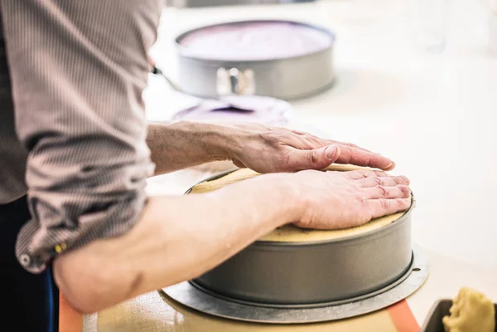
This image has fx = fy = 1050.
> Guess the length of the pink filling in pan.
Around 27.5 cm.
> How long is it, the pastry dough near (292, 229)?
Around 22.4 cm.
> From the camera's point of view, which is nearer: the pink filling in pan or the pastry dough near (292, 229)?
The pastry dough.
